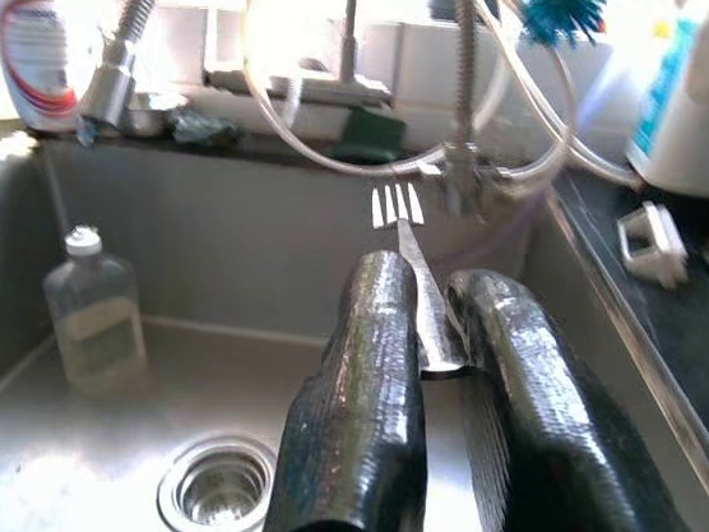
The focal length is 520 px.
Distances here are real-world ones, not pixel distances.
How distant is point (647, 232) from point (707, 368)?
5.78 inches

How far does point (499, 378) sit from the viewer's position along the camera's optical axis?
6.5 cm

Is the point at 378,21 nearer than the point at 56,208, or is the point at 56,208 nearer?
the point at 378,21

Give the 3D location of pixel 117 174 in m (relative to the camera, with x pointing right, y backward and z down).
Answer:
(-0.253, -0.548, -0.098)

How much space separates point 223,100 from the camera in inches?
20.91

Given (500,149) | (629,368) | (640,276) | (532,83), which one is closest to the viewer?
(629,368)

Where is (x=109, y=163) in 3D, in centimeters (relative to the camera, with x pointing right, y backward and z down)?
(-26.0, -54.3, -10.8)

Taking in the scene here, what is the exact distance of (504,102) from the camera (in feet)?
1.59

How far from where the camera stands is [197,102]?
0.54m

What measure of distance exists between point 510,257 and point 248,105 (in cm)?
31.0

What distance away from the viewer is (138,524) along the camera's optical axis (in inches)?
16.44

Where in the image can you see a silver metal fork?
(407, 241)

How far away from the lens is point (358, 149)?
50.6 centimetres

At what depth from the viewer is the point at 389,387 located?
0.06m

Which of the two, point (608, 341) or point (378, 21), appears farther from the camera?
point (378, 21)

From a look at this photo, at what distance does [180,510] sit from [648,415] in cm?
37.3

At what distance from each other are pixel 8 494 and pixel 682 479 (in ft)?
1.62

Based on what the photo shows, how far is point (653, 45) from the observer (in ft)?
1.50
